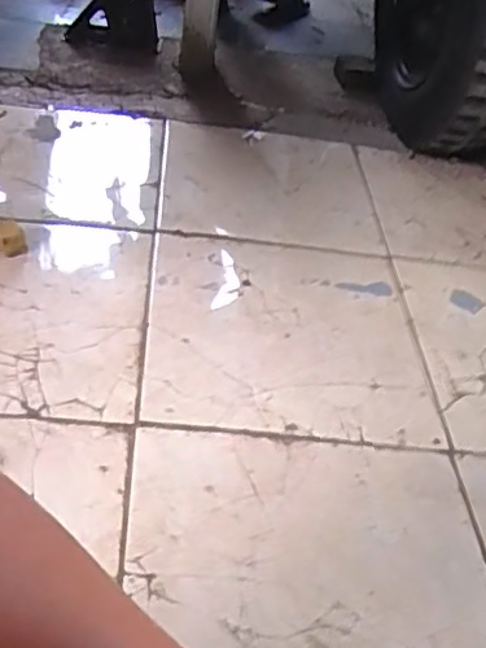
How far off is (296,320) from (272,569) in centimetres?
40.4

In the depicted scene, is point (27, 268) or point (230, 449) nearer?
point (230, 449)

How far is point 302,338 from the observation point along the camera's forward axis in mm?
1085

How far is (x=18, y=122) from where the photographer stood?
138.3 cm

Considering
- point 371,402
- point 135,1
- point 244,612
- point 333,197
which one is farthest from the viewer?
point 135,1

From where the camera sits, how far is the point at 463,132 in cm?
137.0

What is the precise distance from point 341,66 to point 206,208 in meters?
0.758

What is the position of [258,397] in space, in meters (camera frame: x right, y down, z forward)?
(0.019, 0.095, 0.984)

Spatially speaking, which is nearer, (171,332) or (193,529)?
(193,529)

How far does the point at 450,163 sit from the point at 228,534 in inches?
41.84

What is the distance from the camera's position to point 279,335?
1.084 metres

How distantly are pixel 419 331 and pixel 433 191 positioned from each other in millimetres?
455

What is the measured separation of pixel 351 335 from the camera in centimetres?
110.7

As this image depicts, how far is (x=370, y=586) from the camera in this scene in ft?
2.686

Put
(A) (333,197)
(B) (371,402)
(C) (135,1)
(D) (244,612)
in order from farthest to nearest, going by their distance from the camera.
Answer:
(C) (135,1), (A) (333,197), (B) (371,402), (D) (244,612)

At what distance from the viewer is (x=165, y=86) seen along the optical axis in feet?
5.188

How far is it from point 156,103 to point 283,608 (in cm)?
111.4

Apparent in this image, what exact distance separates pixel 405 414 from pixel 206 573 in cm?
36.0

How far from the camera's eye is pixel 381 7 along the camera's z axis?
167.7cm

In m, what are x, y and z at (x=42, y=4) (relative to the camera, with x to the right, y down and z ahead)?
(-0.518, -0.823, 1.789)

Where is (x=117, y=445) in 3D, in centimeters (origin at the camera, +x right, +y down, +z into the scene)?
(-15.2, 14.4, 89.3)

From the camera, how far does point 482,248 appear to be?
1.346 metres

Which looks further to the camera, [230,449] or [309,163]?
[309,163]
